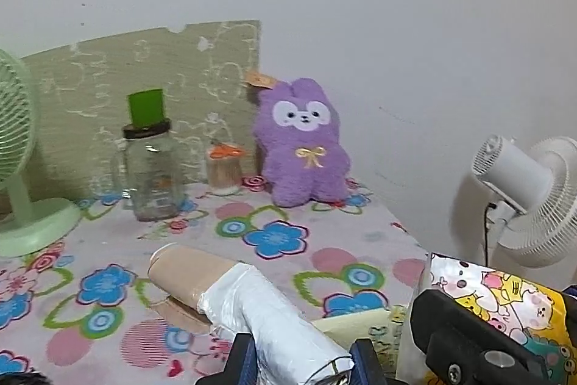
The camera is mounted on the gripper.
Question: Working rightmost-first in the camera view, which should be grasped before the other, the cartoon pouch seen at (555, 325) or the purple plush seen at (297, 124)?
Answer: The cartoon pouch.

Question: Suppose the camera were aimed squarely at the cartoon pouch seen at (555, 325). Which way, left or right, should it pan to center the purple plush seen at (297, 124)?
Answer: Left.

